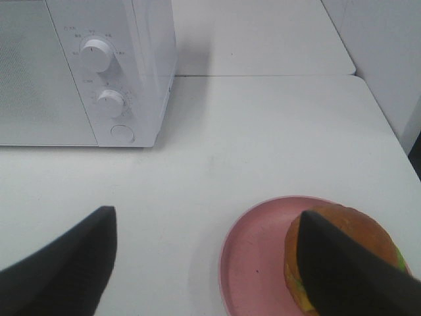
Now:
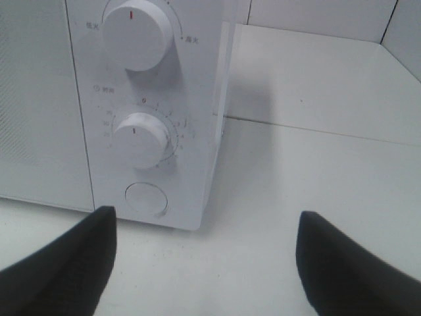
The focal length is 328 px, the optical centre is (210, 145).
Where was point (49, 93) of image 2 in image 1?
[61, 86]
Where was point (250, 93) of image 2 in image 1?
[195, 54]
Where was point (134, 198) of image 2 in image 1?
[116, 134]
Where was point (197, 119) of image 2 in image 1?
[135, 89]
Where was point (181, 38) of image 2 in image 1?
[117, 53]
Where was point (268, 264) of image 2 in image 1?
[194, 158]
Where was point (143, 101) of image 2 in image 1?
[107, 84]
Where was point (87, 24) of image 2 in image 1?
[73, 52]
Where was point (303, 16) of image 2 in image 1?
out of view
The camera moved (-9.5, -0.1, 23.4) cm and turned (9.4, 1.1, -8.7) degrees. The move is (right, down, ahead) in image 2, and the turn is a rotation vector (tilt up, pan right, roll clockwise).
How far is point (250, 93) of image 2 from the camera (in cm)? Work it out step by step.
Same point in image 1: (195, 54)
Lens distortion: small
Without the rotation = (195, 54) rotated by (-9.4, -1.1, 8.7) degrees = (199, 108)
Shift in x = 199 - 250 = -51 px
Pixels from centre = 199 - 210 = -11 px
Depth = (focal length * move right - pixels from centre * move ahead) / shift = (328 * (-9.5) - (-11) * 23.4) / (-51) = (-3116 - (-257.4)) / (-51) = -2858.6 / (-51) = 56.1 cm
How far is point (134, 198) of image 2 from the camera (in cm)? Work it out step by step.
Same point in image 1: (116, 134)
Lens distortion: small
Without the rotation = (116, 134) rotated by (-9.4, -1.1, 8.7) degrees = (107, 173)
Shift in x = 107 - 134 = -27 px
Pixels from centre = 107 - 210 = -103 px
Depth = (focal length * move right - pixels from centre * move ahead) / shift = (328 * (-9.5) - (-103) * 23.4) / (-27) = (-3116 - (-2410.2)) / (-27) = -705.8 / (-27) = 26.1 cm
